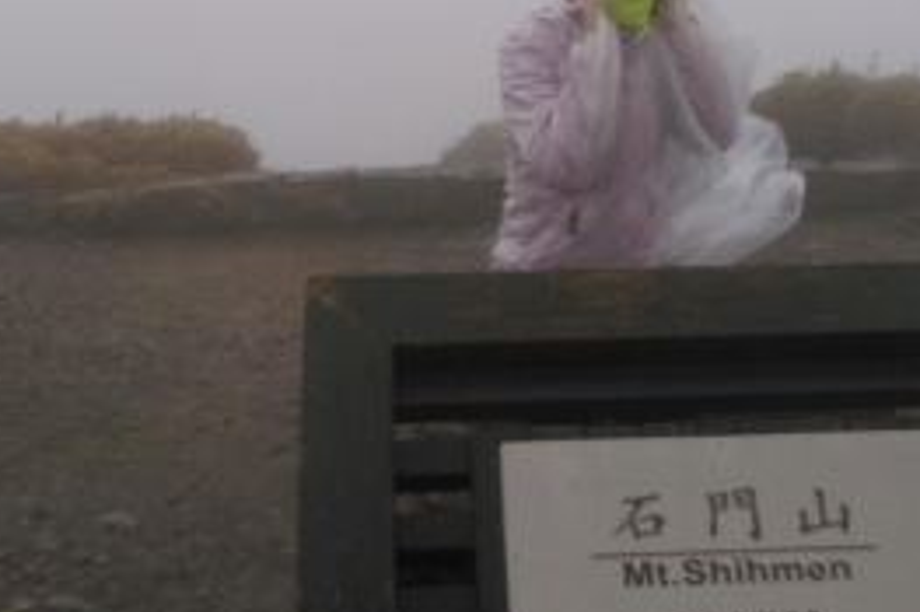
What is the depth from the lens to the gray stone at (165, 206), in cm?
727.0
